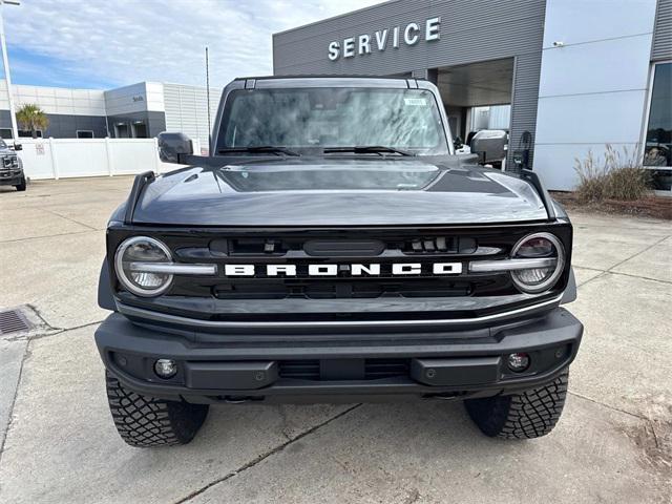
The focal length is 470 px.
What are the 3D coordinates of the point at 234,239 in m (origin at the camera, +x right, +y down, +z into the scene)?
(-0.36, -0.04, 1.67)

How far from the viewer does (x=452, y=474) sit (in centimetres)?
208

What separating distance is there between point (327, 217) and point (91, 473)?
5.22 ft

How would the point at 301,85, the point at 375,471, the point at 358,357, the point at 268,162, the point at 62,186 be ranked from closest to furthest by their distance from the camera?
the point at 358,357, the point at 375,471, the point at 268,162, the point at 301,85, the point at 62,186

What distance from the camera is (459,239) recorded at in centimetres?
172

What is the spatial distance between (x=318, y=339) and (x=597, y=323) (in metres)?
3.01

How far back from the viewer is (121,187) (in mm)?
16250

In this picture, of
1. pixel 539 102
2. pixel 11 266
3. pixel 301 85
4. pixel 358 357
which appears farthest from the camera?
pixel 539 102

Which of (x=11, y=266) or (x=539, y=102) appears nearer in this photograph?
(x=11, y=266)

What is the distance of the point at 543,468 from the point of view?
2113 millimetres

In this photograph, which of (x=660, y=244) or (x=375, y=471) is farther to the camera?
(x=660, y=244)

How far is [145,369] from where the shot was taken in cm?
167

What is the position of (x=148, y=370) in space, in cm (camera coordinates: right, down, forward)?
(-66, 42, 167)

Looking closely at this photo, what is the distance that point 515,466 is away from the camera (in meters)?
2.13

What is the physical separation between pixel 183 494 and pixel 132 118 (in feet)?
141

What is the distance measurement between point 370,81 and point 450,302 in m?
2.01

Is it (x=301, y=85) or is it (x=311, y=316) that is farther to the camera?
(x=301, y=85)

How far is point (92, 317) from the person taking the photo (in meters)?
3.96

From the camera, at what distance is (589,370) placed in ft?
9.87

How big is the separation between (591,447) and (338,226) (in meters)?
1.71

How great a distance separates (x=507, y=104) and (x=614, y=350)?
86.3 ft

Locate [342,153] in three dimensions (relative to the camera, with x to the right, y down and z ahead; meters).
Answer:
(0.04, -0.58, 2.79)

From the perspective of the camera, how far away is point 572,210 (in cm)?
1023
